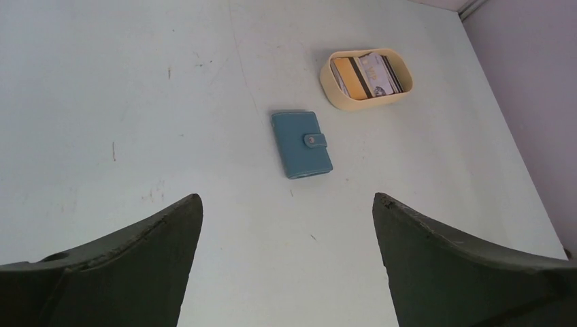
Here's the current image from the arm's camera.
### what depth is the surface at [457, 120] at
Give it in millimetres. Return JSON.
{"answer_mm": 646}

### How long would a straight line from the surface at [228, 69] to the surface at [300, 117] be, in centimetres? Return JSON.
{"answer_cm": 13.7}

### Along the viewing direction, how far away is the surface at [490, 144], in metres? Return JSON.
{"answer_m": 0.666}

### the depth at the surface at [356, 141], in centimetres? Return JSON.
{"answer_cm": 51.5}

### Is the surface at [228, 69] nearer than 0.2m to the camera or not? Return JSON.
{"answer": false}

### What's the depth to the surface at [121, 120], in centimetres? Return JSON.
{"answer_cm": 37.5}

